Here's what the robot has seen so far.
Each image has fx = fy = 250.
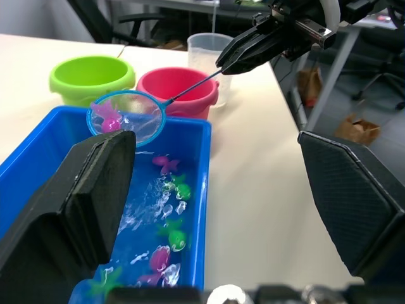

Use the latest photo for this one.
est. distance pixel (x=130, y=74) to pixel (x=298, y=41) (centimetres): 22
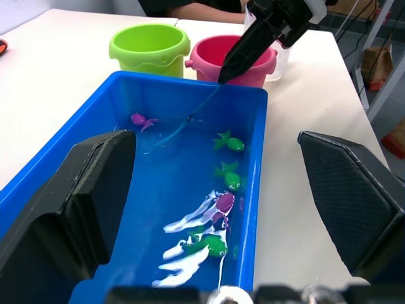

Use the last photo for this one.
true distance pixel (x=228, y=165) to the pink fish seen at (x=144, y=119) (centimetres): 13
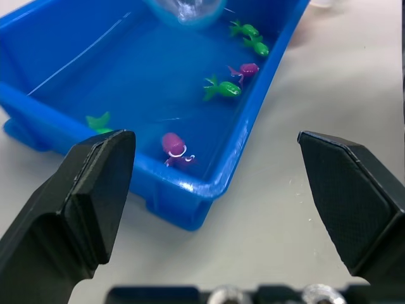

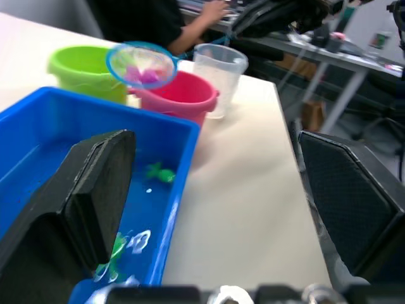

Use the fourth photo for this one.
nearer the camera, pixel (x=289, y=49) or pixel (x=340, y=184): pixel (x=340, y=184)
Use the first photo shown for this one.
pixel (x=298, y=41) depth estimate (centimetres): 21
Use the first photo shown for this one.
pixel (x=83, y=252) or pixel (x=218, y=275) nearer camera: pixel (x=83, y=252)
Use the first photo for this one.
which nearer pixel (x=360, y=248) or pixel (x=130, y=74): pixel (x=360, y=248)
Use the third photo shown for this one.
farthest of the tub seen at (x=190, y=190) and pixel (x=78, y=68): pixel (x=78, y=68)
